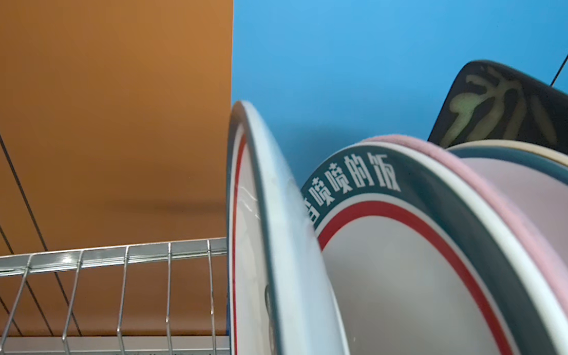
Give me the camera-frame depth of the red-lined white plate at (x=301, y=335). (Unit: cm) About 6.2 cm.
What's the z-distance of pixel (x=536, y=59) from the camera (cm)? About 31.8 cm.
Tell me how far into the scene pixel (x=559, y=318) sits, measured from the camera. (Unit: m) About 0.060 m.
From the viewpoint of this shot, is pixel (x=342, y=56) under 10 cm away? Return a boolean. False
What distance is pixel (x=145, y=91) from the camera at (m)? About 0.343 m.
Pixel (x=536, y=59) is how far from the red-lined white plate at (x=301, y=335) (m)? About 0.383 m.
